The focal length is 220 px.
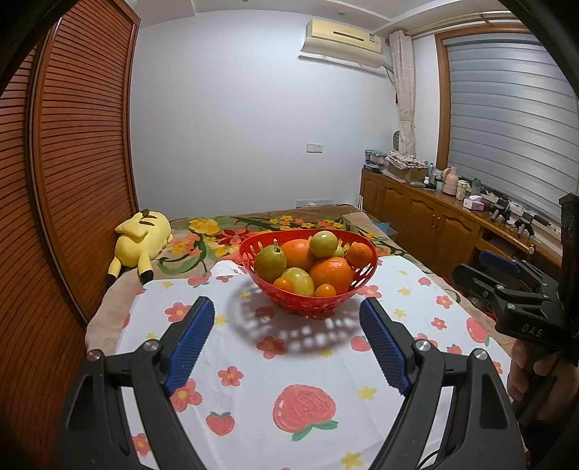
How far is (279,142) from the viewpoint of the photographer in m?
2.04

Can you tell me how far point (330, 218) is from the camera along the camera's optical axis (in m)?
1.54

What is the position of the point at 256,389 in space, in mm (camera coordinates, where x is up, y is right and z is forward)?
(-198, -41, 243)

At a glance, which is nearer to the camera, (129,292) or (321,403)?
(321,403)

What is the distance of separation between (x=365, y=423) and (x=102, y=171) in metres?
1.18

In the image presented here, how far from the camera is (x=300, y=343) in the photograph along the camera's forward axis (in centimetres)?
32.1

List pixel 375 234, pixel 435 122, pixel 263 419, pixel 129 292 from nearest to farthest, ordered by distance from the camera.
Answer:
pixel 263 419 < pixel 129 292 < pixel 375 234 < pixel 435 122

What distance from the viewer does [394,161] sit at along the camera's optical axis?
5.698ft

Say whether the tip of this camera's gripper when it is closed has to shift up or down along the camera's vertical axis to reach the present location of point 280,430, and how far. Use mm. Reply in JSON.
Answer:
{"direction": "down", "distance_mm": 191}

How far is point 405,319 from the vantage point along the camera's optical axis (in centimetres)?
36.1

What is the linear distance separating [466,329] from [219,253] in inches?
42.04

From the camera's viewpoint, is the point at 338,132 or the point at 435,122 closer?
the point at 435,122

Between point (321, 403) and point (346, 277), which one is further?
point (346, 277)

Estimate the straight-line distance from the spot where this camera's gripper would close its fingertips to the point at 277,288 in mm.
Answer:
168

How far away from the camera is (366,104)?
2025 mm

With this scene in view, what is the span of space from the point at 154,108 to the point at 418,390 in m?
2.38

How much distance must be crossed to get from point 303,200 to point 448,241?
5.025 ft

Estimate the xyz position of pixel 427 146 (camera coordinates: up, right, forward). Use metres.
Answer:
(0.936, 1.404, 1.774)

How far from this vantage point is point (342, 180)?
2.38 m

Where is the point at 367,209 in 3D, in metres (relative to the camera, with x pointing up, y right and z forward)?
(0.335, 0.891, 2.362)

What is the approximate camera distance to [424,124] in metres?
1.73

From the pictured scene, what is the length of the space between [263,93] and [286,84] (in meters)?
0.25

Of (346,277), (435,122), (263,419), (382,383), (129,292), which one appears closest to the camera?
(263,419)

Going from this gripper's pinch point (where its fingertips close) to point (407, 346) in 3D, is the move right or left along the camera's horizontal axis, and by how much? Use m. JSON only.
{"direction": "right", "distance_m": 0.050}

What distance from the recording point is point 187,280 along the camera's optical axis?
449mm

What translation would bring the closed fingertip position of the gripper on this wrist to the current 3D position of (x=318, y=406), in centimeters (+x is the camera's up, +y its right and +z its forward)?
(-17.7, 3.9, 9.1)

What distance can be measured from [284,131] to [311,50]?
36.92 inches
